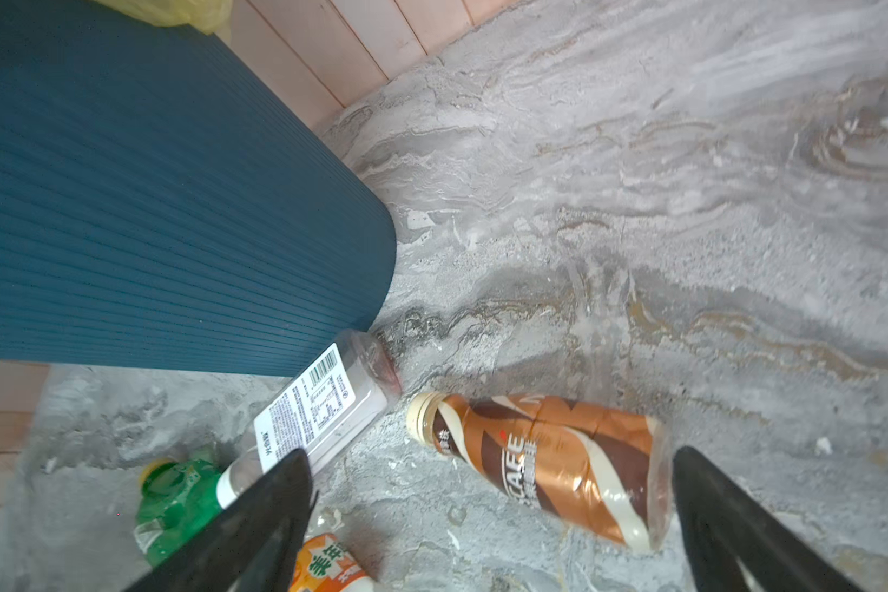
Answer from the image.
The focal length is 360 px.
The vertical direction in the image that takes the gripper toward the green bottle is down.
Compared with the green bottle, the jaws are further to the right in the image.
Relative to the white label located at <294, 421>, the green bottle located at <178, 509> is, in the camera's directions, 11 centimeters to the left, 8 centimeters down and 3 centimeters forward.
